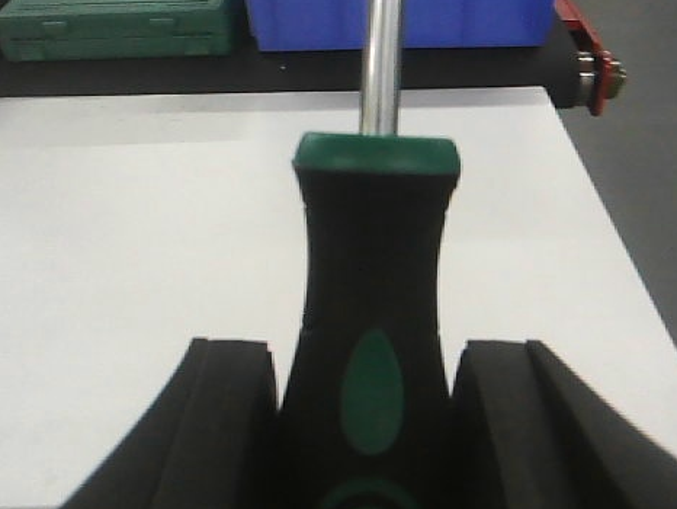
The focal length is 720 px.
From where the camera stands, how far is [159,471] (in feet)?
0.279

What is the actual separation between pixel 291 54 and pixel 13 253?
51.1 cm

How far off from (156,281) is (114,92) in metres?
0.469

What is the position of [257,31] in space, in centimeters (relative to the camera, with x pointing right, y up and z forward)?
(-12.2, 33.7, 107.0)

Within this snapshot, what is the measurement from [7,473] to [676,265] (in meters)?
1.706

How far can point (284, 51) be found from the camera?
3.592 feet

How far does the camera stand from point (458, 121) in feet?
3.178

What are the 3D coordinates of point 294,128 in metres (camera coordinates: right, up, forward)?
(-0.060, 0.170, 0.963)

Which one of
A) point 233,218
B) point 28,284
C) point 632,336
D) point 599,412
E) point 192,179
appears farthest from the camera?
point 192,179

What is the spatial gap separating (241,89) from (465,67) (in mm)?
338

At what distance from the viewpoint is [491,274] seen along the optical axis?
712mm

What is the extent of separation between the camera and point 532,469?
0.342 ft

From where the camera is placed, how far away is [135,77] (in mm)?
1084

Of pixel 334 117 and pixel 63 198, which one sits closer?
pixel 63 198

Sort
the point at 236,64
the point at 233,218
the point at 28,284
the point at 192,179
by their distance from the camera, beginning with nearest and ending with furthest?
the point at 28,284 < the point at 233,218 < the point at 192,179 < the point at 236,64

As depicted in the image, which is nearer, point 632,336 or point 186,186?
point 632,336

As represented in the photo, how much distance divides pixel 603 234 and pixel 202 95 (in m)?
0.619

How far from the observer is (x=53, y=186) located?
882 mm

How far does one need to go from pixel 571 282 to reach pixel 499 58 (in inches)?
19.33

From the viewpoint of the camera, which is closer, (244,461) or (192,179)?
(244,461)

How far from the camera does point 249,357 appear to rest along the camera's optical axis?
113 millimetres

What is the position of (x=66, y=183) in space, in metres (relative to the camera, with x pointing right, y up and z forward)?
(-0.329, 0.087, 0.886)

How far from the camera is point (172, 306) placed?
70.0 centimetres
